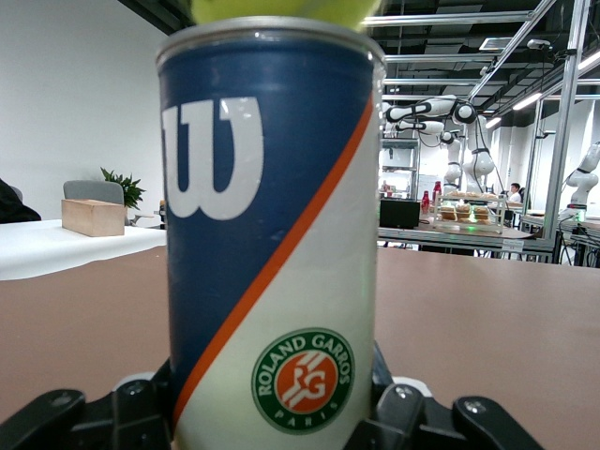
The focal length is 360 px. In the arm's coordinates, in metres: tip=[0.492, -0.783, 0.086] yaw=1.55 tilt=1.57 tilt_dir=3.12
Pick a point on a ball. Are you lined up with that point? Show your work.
Ball: at (347, 16)
Going straight down, the gripper lands: below the picture
Error right in the picture ≈ 0.016 m
Error up in the picture ≈ -0.055 m, ignoring height (the point only appears above the landing spot because of the viewpoint)
Picture right, in the arm's axes = (cos(yaw), sin(yaw)) = (cos(1.55), sin(1.55)) = (0.021, 1.000)
Picture up, in the arm's axes = (-sin(yaw), cos(yaw)) = (-1.000, 0.021)
Move = error right · picture right + error up · picture up = 0.016 · (0.021, 1.000) + (-0.055) · (-1.000, 0.021) = (0.055, 0.015) m
Goal = tip + move = (0.492, -0.783) + (0.055, 0.015) = (0.547, -0.768) m
Distance to move = √(0.055² + 0.015²) = 0.057 m
Lined up (within 0.02 m)? 0.057 ≥ 0.02, so no
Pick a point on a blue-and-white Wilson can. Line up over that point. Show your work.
Blue-and-white Wilson can: at (269, 98)
Going straight down, the gripper lands: below the picture
Error right in the picture ≈ -0.001 m
Error up in the picture ≈ -0.075 m, ignoring height (the point only appears above the landing spot because of the viewpoint)
Picture right, in the arm's axes = (cos(yaw), sin(yaw)) = (cos(1.55), sin(1.55)) = (0.021, 1.000)
Picture up, in the arm's axes = (-sin(yaw), cos(yaw)) = (-1.000, 0.021)
Move = error right · picture right + error up · picture up = -0.001 · (0.021, 1.000) + (-0.075) · (-1.000, 0.021) = (0.075, -0.003) m
Goal = tip + move = (0.492, -0.783) + (0.075, -0.003) = (0.567, -0.786) m
Distance to move = √(0.075² + (-0.003)²) = 0.075 m
Lined up before moving (within 0.02 m)? 0.075 ≥ 0.02, so no
